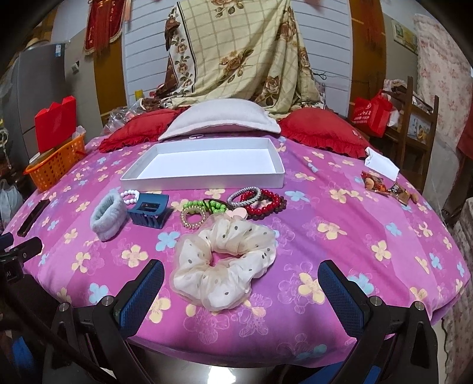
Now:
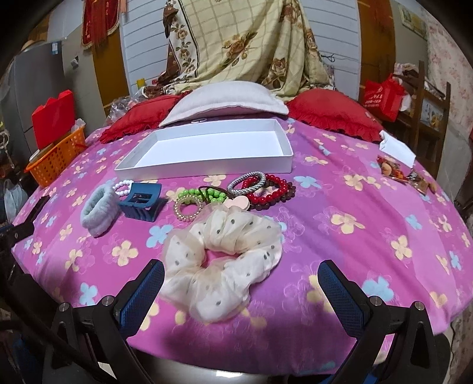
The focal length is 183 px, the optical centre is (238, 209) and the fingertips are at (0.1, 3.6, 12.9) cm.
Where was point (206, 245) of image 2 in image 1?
[212, 247]
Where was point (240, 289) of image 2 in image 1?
[243, 283]
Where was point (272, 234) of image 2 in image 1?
[268, 239]
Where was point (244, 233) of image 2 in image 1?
[245, 237]
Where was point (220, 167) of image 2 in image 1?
[219, 182]
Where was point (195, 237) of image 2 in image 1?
[204, 241]
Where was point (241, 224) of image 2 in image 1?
[242, 230]
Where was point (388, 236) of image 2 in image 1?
[369, 241]
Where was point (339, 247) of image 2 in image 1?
[325, 250]
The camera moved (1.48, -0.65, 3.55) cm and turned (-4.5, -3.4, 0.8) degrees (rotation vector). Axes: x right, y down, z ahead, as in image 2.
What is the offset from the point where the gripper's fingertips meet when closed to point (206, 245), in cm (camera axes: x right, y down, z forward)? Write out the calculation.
Match in image 1: (212, 247)
Lens distortion: small
Without the rotation = (212, 247) rotated by (4.5, 3.4, -0.8) degrees = (224, 232)
Parallax in x = 224 - 206 = 18 px
Pixels from centre = 224 - 238 = -14 px
Depth = (focal length × move right - pixels from centre × move ahead) / parallax = (183 × 1.48 - (-14) × 3.55) / 18 = (270.84 - (-49.7)) / 18 = 320.54 / 18 = 17.8 cm
Right of the camera = (x - centre x) × depth / focal length = (206 - 238) × 17.8 / 183 = -3.1 cm
Down from the camera = (y - centre y) × depth / focal length = (245 - 209) × 17.8 / 183 = 3.5 cm
From the fingertips = (right, down, depth) - fingertips = (-3.1, 3.5, 17.8) - (0.1, 3.6, 12.9) = (-3.2, -0.1, 4.9) cm
If I closed now, would that point be between the fingertips? no
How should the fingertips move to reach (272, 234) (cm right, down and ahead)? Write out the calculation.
Match in image 1: (268, 239)
Lens distortion: small
Without the rotation = (268, 239) rotated by (4.5, 3.4, -0.8) degrees = (279, 224)
Parallax in y = 224 - 234 = -10 px
Pixels from centre = 224 - 209 = 15 px
Depth = (focal length × move down - pixels from centre × move ahead) / parallax = (183 × (-0.65) - 15 × 3.55) / (-10) = (-118.95 - 53.25) / (-10) = -172.2 / (-10) = 17.2 cm
Right of the camera = (x - centre x) × depth / focal length = (272 - 238) × 17.2 / 183 = 3.2 cm
Down from the camera = (y - centre y) × depth / focal length = (234 - 209) × 17.2 / 183 = 2.3 cm
From the fingertips = (right, down, depth) - fingertips = (3.2, 2.3, 17.2) - (0.1, 3.6, 12.9) = (3.1, -1.3, 4.3) cm
If I closed now, would that point be between the fingertips? no
